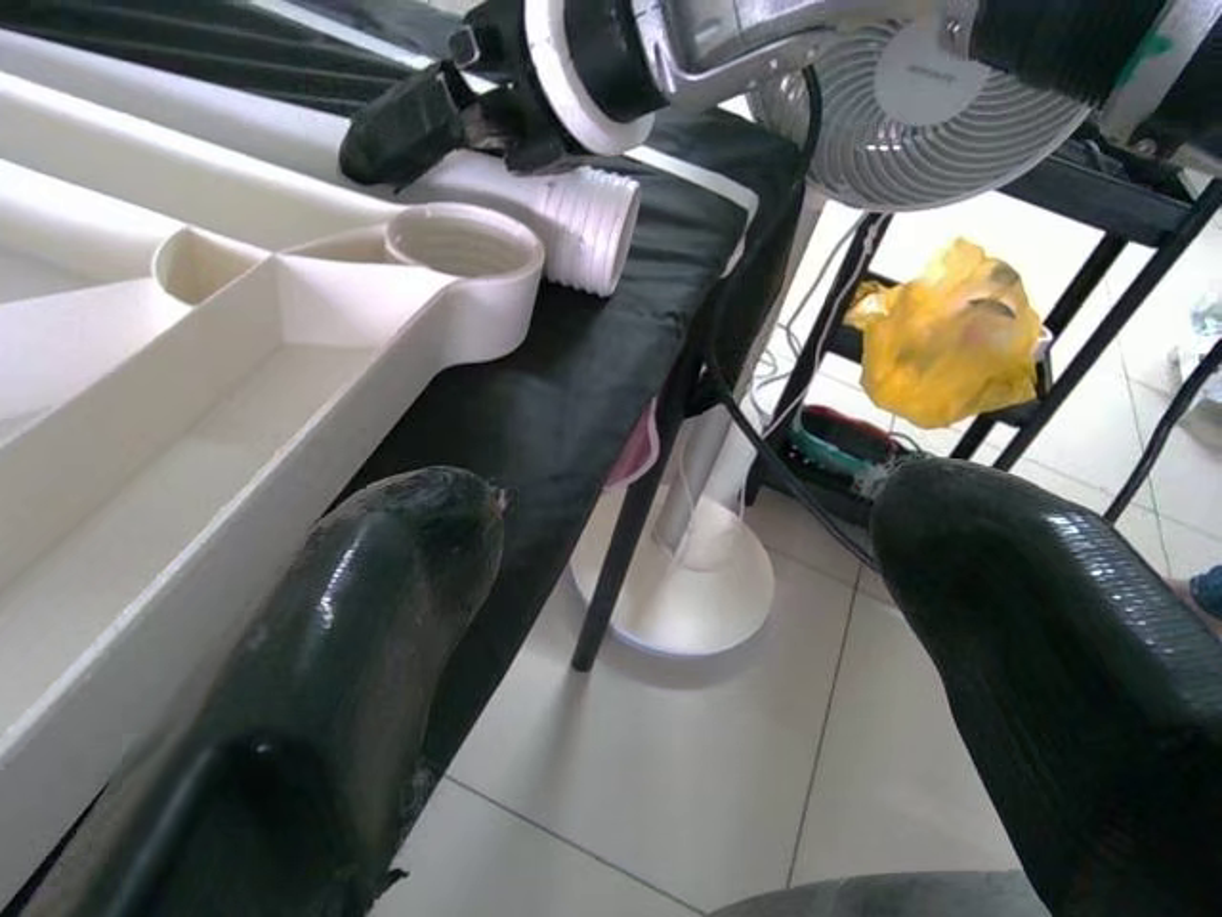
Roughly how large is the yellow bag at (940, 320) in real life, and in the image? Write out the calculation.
Real size ≈ 21.1 cm
Edges: (924, 267), (970, 415)
Apparent size = √((970 - 924)² + (415 - 267)²) = 155 px
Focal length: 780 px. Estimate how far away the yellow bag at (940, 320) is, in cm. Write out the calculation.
Depth = focal length · real size / apparent size = 780 · 21.1 / 155 = 106.2 cm
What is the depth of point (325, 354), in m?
0.237
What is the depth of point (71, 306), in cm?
20.7
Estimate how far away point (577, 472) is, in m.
0.242
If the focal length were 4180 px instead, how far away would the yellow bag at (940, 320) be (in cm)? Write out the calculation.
Depth = focal length · real size / apparent size = 4180 · 21.1 / 155 = 569.0 cm
